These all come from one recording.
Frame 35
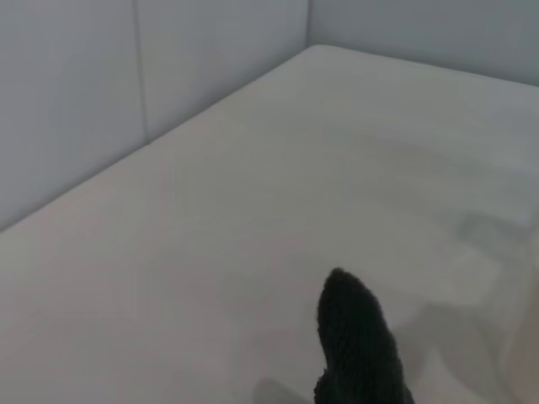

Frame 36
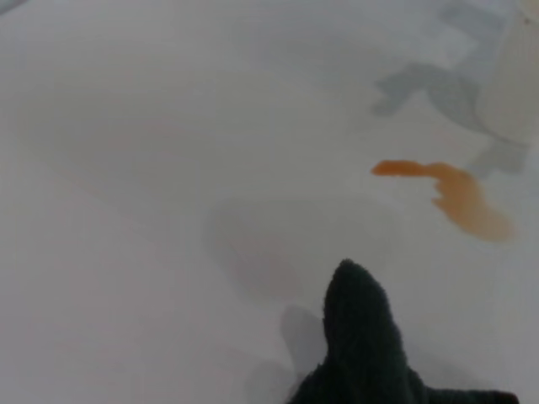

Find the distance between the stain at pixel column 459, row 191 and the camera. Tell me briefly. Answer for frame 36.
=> 11.9 in from the camera.
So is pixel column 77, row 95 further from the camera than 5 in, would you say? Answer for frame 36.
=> yes
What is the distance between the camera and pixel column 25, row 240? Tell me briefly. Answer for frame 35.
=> 13.7 in, roughly.
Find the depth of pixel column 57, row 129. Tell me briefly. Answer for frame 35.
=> Approximately 14.8 in.
